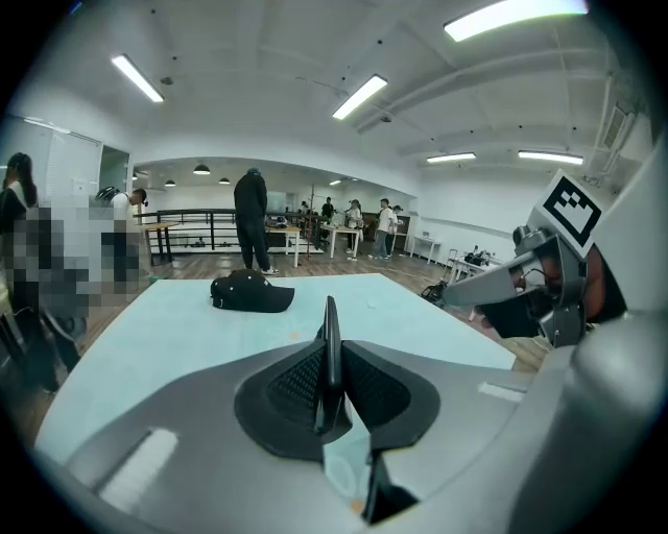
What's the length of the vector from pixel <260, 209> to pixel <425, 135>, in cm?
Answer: It comes to 411cm.
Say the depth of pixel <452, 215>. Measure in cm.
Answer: Estimated at 398cm.
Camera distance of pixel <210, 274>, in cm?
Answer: Depth: 211cm.
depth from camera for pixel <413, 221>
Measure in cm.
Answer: Depth: 529cm.
